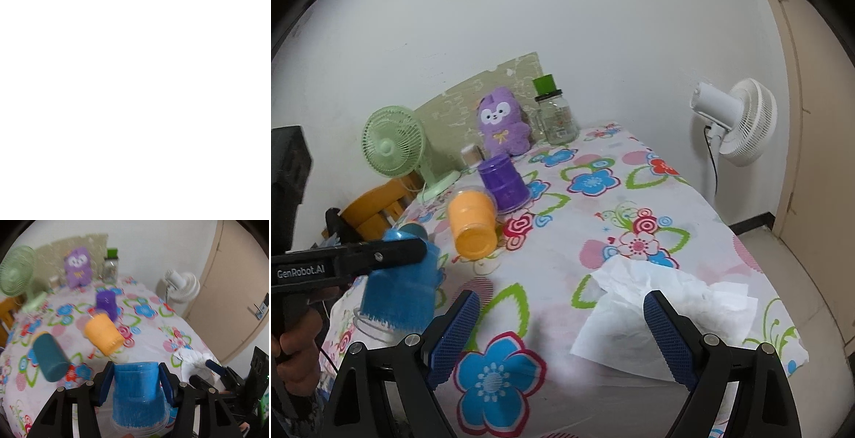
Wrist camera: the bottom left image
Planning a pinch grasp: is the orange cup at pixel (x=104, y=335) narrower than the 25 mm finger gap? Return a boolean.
False
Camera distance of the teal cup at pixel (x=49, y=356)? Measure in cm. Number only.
14.1
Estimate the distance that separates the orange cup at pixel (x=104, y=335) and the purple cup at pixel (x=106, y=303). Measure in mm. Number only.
90
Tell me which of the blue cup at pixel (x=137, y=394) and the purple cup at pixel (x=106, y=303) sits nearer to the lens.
blue cup
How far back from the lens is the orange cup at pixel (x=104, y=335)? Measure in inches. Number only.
7.5
